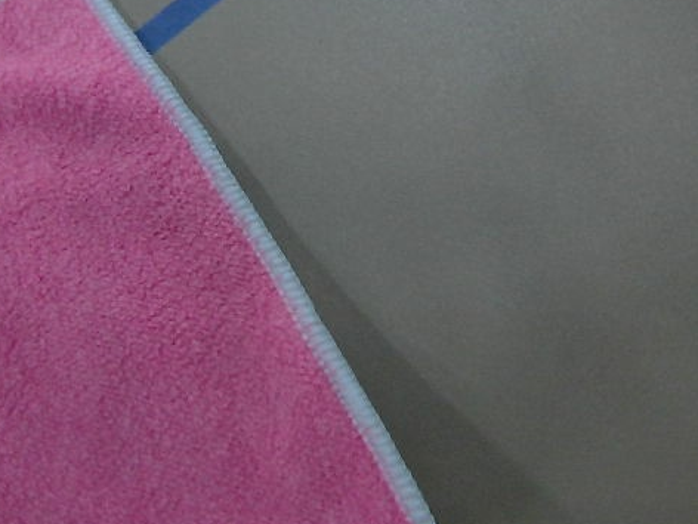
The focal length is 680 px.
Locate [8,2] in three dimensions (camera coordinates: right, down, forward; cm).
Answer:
(-11.6, -8.8, 23.3)

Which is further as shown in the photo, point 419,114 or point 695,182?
point 419,114

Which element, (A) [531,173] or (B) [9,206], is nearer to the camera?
(A) [531,173]

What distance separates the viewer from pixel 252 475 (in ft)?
0.626

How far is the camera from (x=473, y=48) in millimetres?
186

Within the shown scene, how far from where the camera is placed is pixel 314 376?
0.188 m

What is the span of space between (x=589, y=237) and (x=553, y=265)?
1.2 centimetres

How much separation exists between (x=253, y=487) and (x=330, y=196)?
0.082 m

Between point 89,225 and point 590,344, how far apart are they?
15.0cm

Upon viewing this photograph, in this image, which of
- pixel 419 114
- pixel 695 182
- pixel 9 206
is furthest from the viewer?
pixel 9 206

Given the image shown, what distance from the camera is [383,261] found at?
0.617 feet

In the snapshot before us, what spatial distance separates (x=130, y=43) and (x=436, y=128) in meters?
0.103

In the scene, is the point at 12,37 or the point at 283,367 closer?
the point at 283,367

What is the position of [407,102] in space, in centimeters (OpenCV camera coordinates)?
(1.6, -4.5, 19.0)

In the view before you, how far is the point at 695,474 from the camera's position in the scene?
16.3 cm

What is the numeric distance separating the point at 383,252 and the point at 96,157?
0.098 metres

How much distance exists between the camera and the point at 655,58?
0.563 feet

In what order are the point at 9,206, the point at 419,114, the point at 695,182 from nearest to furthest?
1. the point at 695,182
2. the point at 419,114
3. the point at 9,206

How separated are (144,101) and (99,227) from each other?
0.041 m

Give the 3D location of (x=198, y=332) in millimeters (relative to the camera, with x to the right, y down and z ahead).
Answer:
(-43, 20, 199)

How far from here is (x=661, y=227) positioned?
6.63 inches

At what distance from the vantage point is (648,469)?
6.53 inches

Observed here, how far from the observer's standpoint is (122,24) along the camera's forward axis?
0.717 feet
